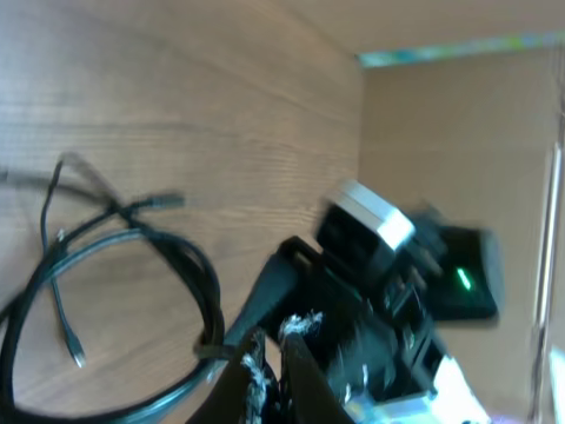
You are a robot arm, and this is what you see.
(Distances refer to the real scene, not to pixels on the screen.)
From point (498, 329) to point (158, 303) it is 0.77 m.
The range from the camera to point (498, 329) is 0.87 m.
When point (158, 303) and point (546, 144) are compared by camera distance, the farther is point (546, 144).
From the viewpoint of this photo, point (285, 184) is 0.74 m away.
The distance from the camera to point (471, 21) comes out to 0.77 m.
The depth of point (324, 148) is 0.87 m.
